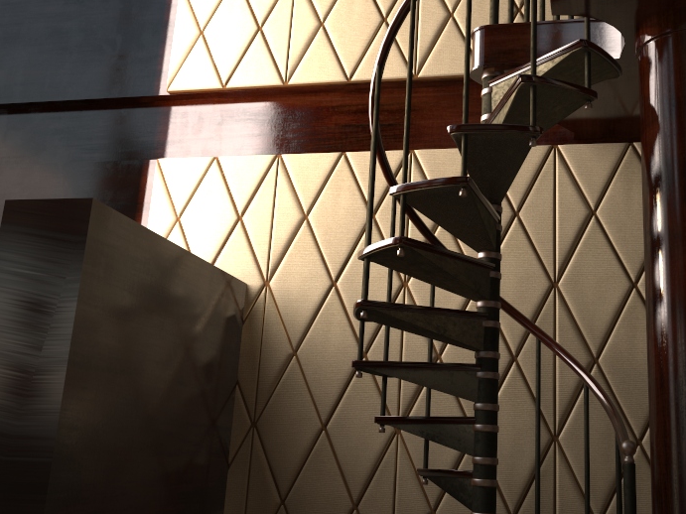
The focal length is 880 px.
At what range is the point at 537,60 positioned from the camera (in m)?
2.89

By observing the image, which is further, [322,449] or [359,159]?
[359,159]

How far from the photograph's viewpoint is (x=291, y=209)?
383cm

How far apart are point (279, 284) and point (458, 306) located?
2.54ft

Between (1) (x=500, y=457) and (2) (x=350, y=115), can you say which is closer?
(1) (x=500, y=457)

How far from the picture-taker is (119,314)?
282cm

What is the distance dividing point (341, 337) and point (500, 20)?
1537mm

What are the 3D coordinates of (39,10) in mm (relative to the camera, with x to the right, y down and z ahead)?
(-1563, -1271, 4542)

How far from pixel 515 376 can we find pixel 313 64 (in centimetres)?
166

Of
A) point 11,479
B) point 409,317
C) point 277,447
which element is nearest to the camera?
point 11,479

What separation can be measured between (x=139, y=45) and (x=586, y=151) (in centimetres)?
222

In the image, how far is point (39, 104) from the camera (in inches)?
174

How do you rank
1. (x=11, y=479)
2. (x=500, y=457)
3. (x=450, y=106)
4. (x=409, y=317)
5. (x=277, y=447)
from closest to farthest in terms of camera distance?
(x=11, y=479), (x=409, y=317), (x=500, y=457), (x=277, y=447), (x=450, y=106)

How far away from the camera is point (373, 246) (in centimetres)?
277

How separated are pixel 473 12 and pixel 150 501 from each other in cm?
239

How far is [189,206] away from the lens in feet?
13.0

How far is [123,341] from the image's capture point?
2849mm

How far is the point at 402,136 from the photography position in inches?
153

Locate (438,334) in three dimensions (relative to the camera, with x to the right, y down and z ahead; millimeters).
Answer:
(310, 253, 2867)

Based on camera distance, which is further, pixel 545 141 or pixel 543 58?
pixel 545 141

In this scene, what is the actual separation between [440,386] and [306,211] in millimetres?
1209

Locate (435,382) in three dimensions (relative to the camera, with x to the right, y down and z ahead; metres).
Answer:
(0.30, 0.41, 2.89)

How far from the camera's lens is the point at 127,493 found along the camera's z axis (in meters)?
2.88
